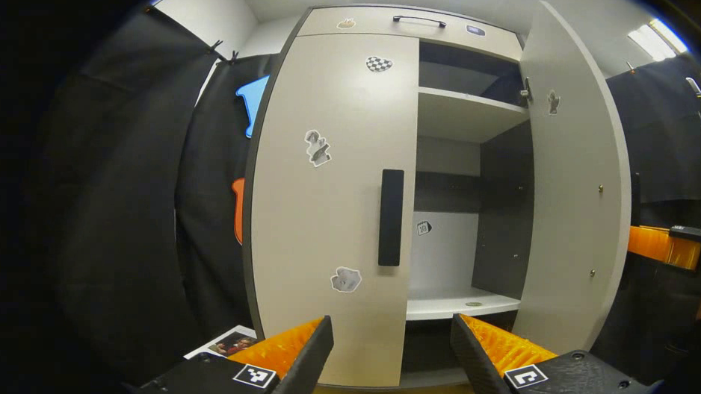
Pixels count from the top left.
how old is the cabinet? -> Can't tell the cabinet's age from a photo.
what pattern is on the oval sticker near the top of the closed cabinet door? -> It has a black and white checkered pattern.
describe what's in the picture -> A wide-angle view of a light-coloured cabinet with stickers on it, its right door open onto mostly empty shelves, with black curtains around it and two orange and black gripper fingers at the bottom.
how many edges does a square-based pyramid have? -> A square-based pyramid has 8 edges.
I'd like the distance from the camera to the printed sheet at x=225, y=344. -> about 17.8 inches
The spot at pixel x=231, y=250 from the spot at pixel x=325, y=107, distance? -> about 25.0 inches
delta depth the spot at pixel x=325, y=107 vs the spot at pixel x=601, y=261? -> about 7.3 inches
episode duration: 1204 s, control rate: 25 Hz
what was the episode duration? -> The episode duration was 1204 s.
